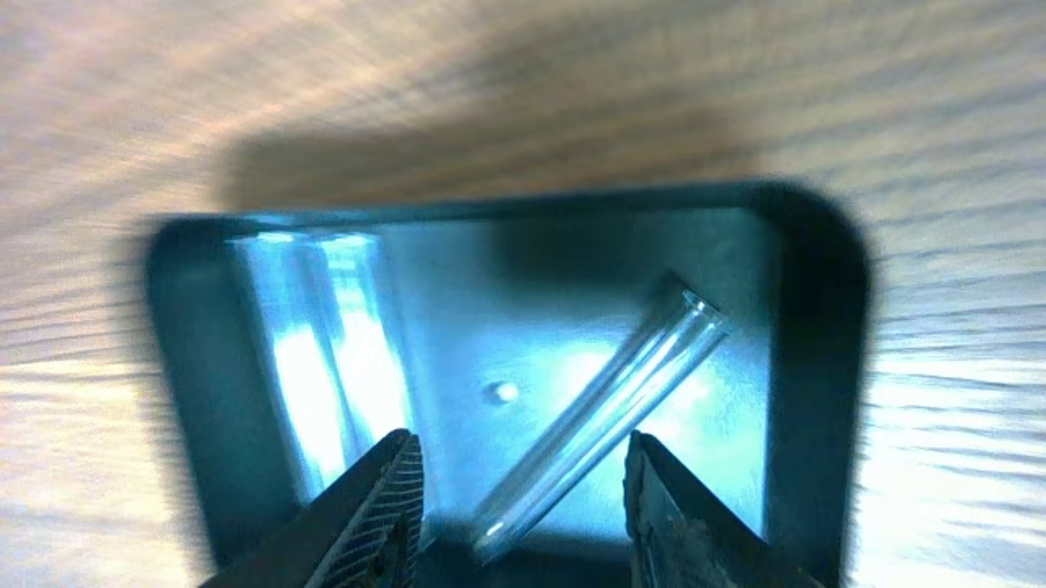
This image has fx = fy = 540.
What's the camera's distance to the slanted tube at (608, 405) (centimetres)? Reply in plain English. In this image, the depth of the slanted tube at (608, 405) is roughly 16.8 cm.
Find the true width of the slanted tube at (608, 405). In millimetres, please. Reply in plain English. The estimated width of the slanted tube at (608, 405) is 19 mm.
